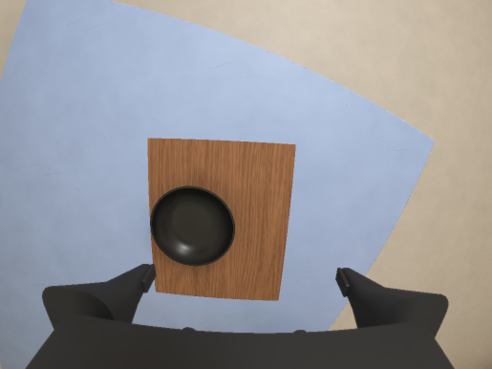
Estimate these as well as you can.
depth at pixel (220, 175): 418mm
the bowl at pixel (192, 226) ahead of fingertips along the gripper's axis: 283mm
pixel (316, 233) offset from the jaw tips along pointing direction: 288mm
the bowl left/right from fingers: left by 82mm
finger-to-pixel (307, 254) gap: 338mm
